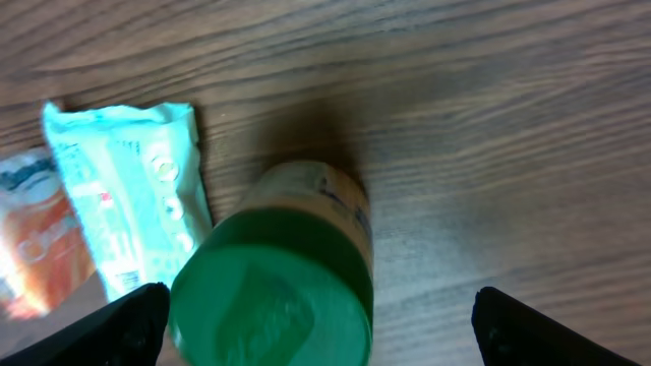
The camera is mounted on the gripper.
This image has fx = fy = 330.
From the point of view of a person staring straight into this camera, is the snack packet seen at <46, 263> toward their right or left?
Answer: right
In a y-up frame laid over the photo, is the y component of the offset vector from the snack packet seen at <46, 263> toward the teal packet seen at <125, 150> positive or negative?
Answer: positive
